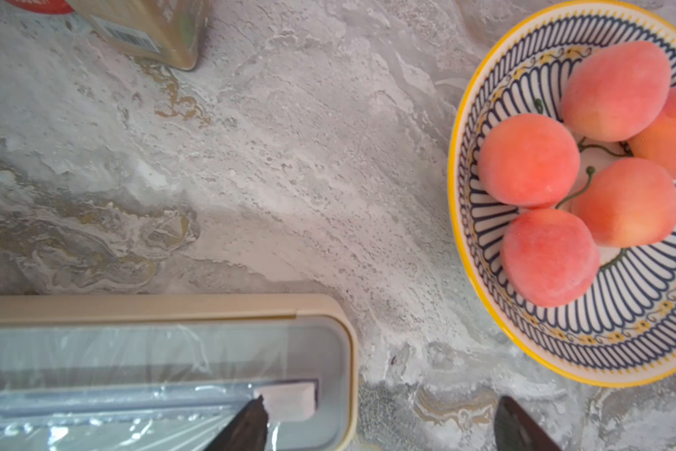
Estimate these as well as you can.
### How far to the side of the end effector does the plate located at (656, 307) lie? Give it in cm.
18.4 centimetres right

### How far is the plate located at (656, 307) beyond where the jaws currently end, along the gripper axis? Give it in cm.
10.4 centimetres

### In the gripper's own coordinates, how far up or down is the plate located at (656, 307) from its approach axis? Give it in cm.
4.1 centimetres down

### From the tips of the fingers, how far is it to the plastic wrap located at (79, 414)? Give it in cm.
10.1 centimetres

